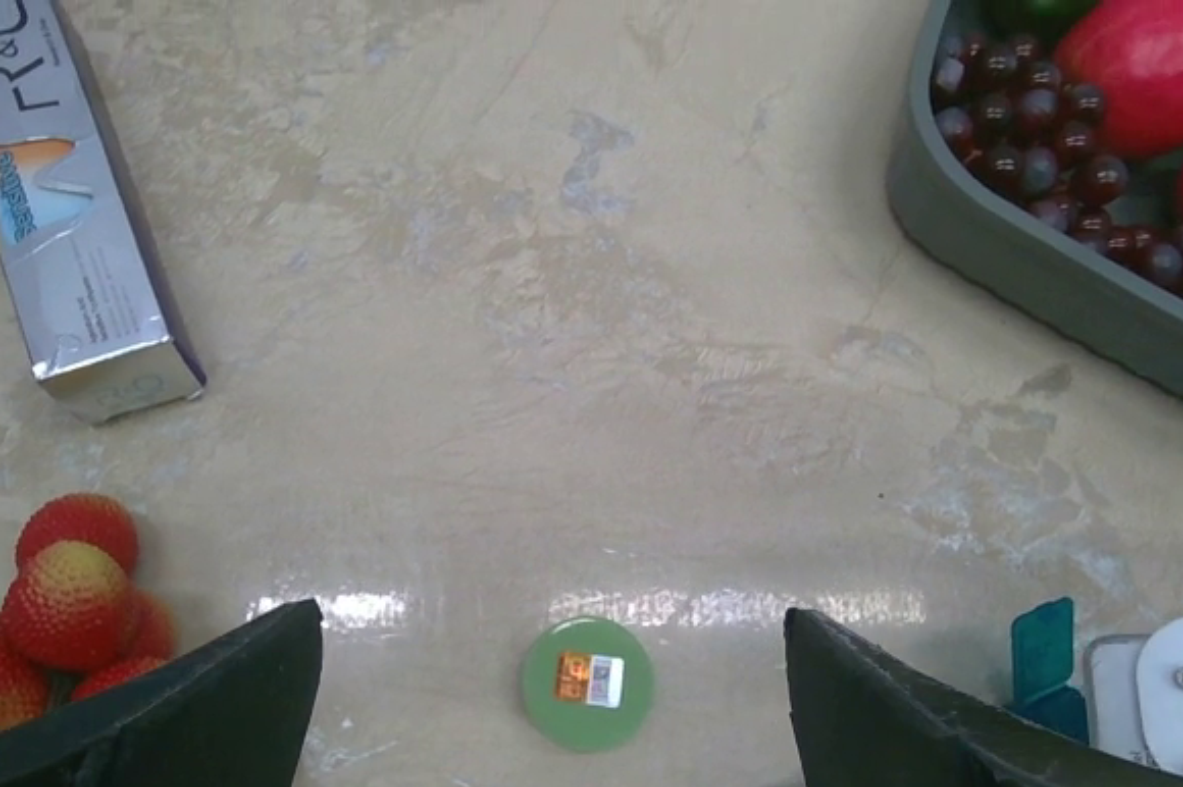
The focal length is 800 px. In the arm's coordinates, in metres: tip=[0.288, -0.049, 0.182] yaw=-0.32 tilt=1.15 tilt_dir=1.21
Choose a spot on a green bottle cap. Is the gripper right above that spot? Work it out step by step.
Green bottle cap: pixel (588, 673)
Going straight down, the gripper lands at: (529, 686)
Offset right in the picture ≈ 0.022 m
Offset up in the picture ≈ 0.005 m
Picture right, in the arm's axes = (cos(yaw), sin(yaw)) = (cos(-0.32), sin(-0.32)) = (0.949, -0.315)
Picture up, in the arm's axes = (-sin(yaw), cos(yaw)) = (0.315, 0.949)
Move = offset right × picture right + offset up × picture up = 0.022 × (0.949, -0.315) + 0.005 × (0.315, 0.949) = (0.022, -0.002) m
Goal = tip + move = (0.288, -0.049) + (0.022, -0.002) = (0.310, -0.051) m
Length of the move = √(0.022² + (-0.002)²) = 0.022 m
Lined up (within 0.02 m)? 0.022 ≥ 0.02, so no
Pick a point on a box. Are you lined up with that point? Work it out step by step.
Box: pixel (113, 355)
Going straight down, the gripper lands at: (529, 686)
Offset right in the picture ≈ -0.153 m
Offset up in the picture ≈ 0.111 m
Picture right, in the arm's axes = (cos(yaw), sin(yaw)) = (cos(-0.32), sin(-0.32)) = (0.949, -0.315)
Picture up, in the arm's axes = (-sin(yaw), cos(yaw)) = (0.315, 0.949)
Move = offset right × picture right + offset up × picture up = -0.153 × (0.949, -0.315) + 0.111 × (0.315, 0.949) = (-0.110, 0.154) m
Goal = tip + move = (0.288, -0.049) + (-0.110, 0.154) = (0.178, 0.105) m
Length of the move = √((-0.110)² + 0.154²) = 0.189 m
Lined up (within 0.02 m)? 0.189 ≥ 0.02, so no
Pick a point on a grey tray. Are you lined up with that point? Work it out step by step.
Grey tray: pixel (969, 229)
Going straight down, the gripper lands at: (529, 686)
Offset right in the picture ≈ 0.183 m
Offset up in the picture ≈ 0.191 m
Picture right, in the arm's axes = (cos(yaw), sin(yaw)) = (cos(-0.32), sin(-0.32)) = (0.949, -0.315)
Picture up, in the arm's axes = (-sin(yaw), cos(yaw)) = (0.315, 0.949)
Move = offset right × picture right + offset up × picture up = 0.183 × (0.949, -0.315) + 0.191 × (0.315, 0.949) = (0.234, 0.124) m
Goal = tip + move = (0.288, -0.049) + (0.234, 0.124) = (0.522, 0.075) m
Length of the move = √(0.234² + 0.124²) = 0.265 m
Lined up (within 0.02 m)? 0.265 ≥ 0.02, so no
